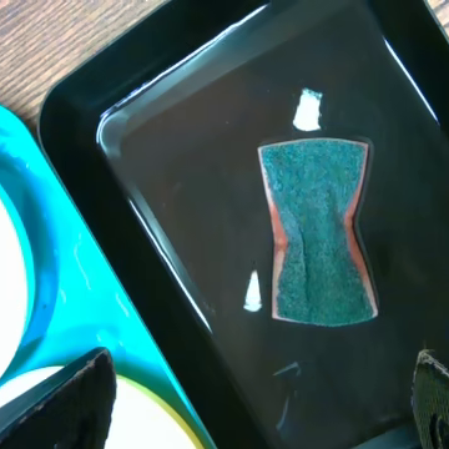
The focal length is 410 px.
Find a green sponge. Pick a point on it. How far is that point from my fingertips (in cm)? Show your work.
Where the fingertips would meet: at (261, 371), depth ≈ 9.5 cm
Green sponge: at (322, 231), depth ≈ 21.4 cm
Ahead = object depth − fingertip depth = 21.4 − 9.5 = 11.9 cm
Right of the fingertips ≈ 3.2 cm
Down from the fingertips ≈ -3.0 cm
Distance = √(ahead² + right² + down²) = √(11.9² + 3.2² + (-3.0)²) = 12.7 cm
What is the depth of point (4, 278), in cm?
24.8
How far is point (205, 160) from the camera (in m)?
0.229
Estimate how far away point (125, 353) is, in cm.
24.6
